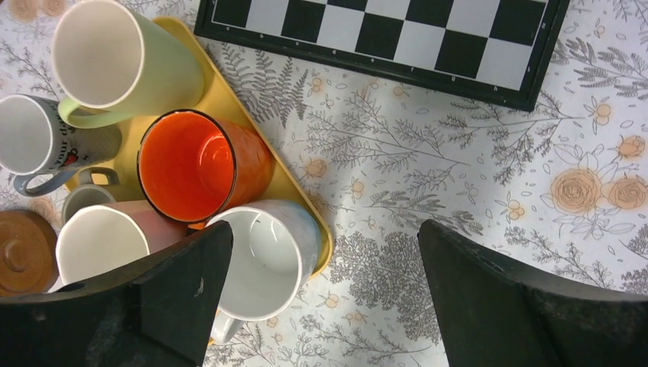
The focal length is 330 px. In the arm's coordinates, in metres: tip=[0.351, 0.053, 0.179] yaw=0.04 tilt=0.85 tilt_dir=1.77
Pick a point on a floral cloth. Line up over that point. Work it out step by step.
Floral cloth: at (403, 154)
Spot straight below the gripper: (360, 198)
Offset right in the image ≈ 0.042 m
Offset up in the image ≈ 0.041 m
Image right, in the arm's axes = (cos(yaw), sin(yaw)) = (cos(0.04), sin(0.04)) = (0.999, 0.040)
Image up, in the arm's axes = (-sin(yaw), cos(yaw)) = (-0.040, 0.999)
Move = offset right · image right + offset up · image up = 0.042 · (0.999, 0.040) + 0.041 · (-0.040, 0.999) = (0.040, 0.043) m
Target = tip + move = (0.351, 0.053) + (0.040, 0.043) = (0.391, 0.096) m
Length of the move = √(0.040² + 0.043²) = 0.059 m
Lined up before the move (within 0.02 m)? 0.059 ≥ 0.02, so no
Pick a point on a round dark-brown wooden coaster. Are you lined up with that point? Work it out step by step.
Round dark-brown wooden coaster: at (27, 235)
Spot straight below the gripper: (360, 198)
Offset right in the image ≈ -0.388 m
Offset up in the image ≈ -0.045 m
Image right, in the arm's axes = (cos(yaw), sin(yaw)) = (cos(0.04), sin(0.04)) = (0.999, 0.040)
Image up, in the arm's axes = (-sin(yaw), cos(yaw)) = (-0.040, 0.999)
Move = offset right · image right + offset up · image up = -0.388 · (0.999, 0.040) + (-0.045) · (-0.040, 0.999) = (-0.386, -0.060) m
Target = tip + move = (0.351, 0.053) + (-0.386, -0.060) = (-0.035, -0.007) m
Length of the move = √((-0.386)² + (-0.060)²) = 0.391 m
Lined up (within 0.02 m)? 0.391 ≥ 0.02, so no
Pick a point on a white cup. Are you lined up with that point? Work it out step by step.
White cup: at (115, 232)
Spot straight below the gripper: (360, 198)
Offset right in the image ≈ -0.184 m
Offset up in the image ≈ -0.021 m
Image right, in the arm's axes = (cos(yaw), sin(yaw)) = (cos(0.04), sin(0.04)) = (0.999, 0.040)
Image up, in the arm's axes = (-sin(yaw), cos(yaw)) = (-0.040, 0.999)
Move = offset right · image right + offset up · image up = -0.184 · (0.999, 0.040) + (-0.021) · (-0.040, 0.999) = (-0.183, -0.028) m
Target = tip + move = (0.351, 0.053) + (-0.183, -0.028) = (0.168, 0.025) m
Length of the move = √((-0.183)² + (-0.028)²) = 0.185 m
Lined up (within 0.02 m)? 0.185 ≥ 0.02, so no
